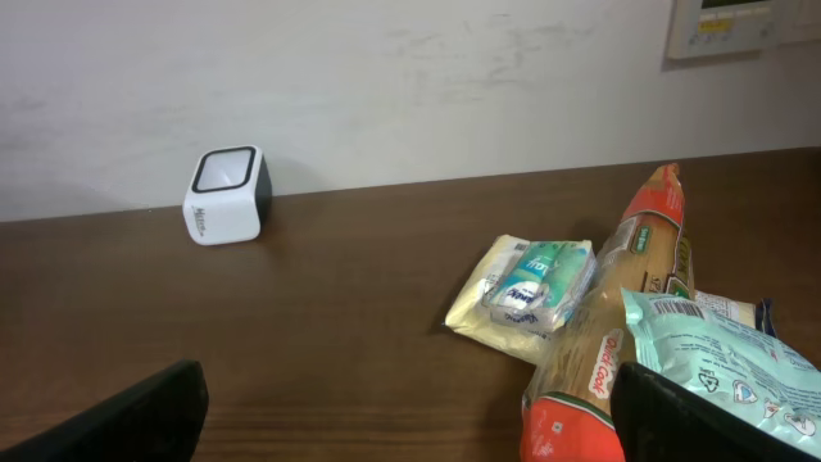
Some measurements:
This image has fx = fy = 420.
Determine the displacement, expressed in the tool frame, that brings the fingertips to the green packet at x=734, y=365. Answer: Right 6.2 in; down 2.8 in; forward 3.3 in
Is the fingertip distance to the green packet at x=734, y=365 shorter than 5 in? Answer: No
